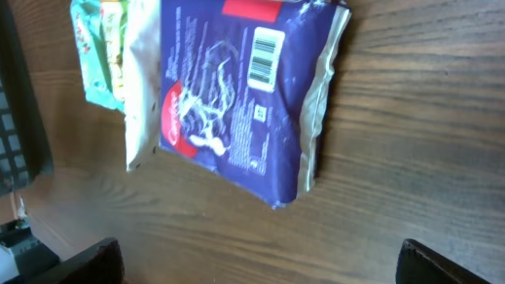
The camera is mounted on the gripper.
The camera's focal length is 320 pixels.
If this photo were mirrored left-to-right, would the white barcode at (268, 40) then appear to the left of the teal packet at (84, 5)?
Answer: yes
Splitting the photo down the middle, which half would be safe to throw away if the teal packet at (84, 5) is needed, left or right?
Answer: right
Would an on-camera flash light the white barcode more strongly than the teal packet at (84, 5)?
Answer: yes
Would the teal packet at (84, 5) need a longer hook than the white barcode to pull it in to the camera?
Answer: yes
